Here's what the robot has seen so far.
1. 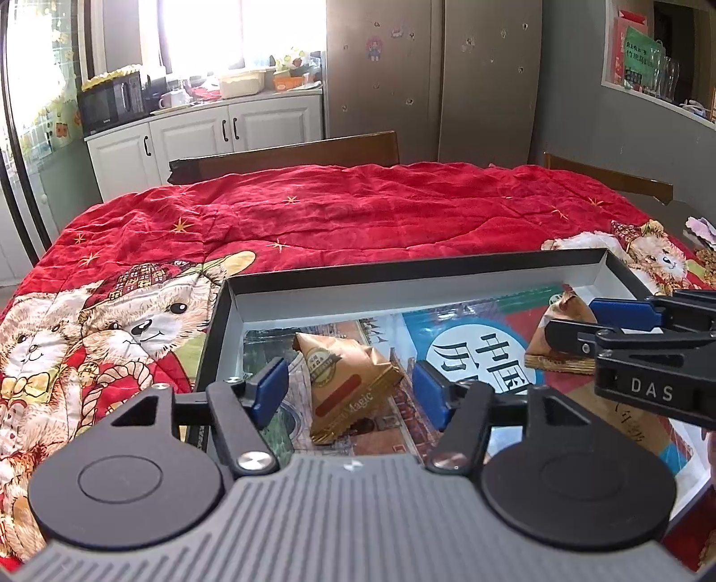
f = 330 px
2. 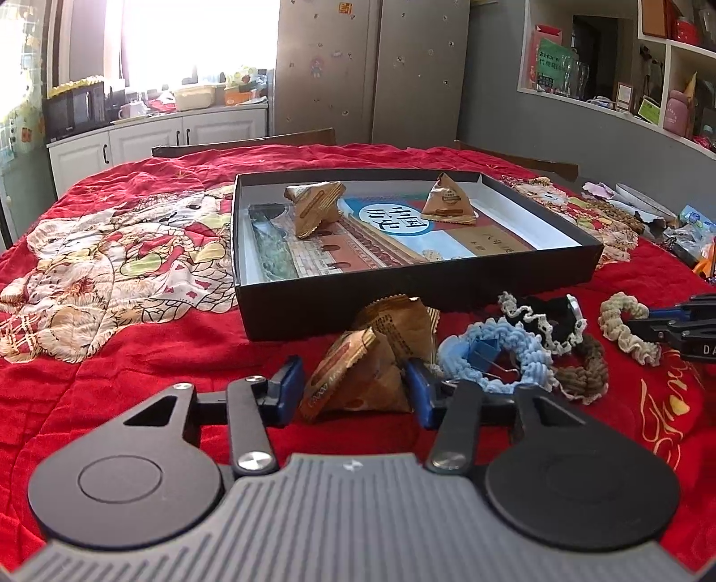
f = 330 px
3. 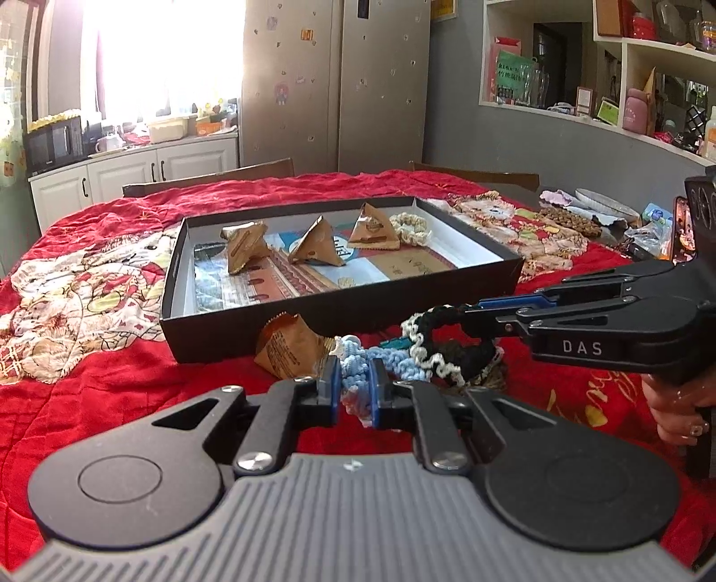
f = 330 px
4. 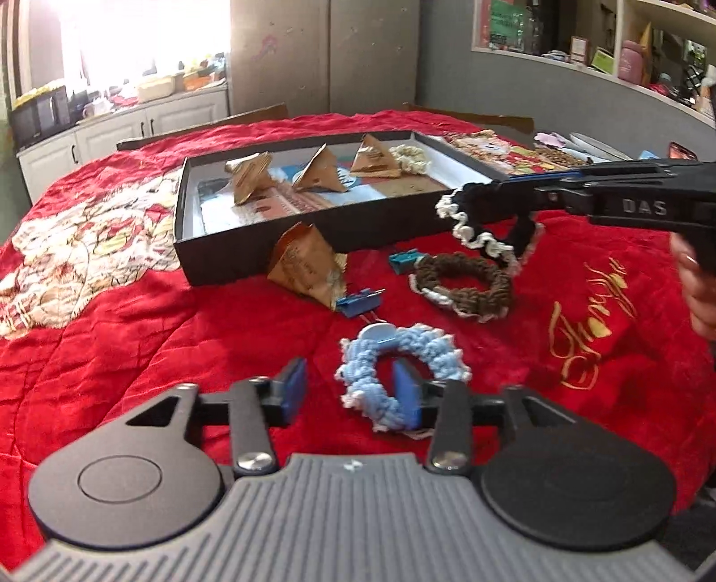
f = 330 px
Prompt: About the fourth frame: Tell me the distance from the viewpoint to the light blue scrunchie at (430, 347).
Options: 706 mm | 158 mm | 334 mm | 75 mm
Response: 158 mm

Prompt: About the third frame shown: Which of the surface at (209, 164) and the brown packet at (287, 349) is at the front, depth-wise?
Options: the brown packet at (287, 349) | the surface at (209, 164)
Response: the brown packet at (287, 349)

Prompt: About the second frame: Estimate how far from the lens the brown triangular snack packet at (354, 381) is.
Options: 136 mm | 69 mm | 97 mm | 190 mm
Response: 136 mm

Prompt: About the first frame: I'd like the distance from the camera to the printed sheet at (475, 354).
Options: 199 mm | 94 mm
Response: 199 mm

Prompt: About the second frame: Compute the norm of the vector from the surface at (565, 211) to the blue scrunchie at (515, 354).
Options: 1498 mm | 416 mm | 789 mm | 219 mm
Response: 416 mm

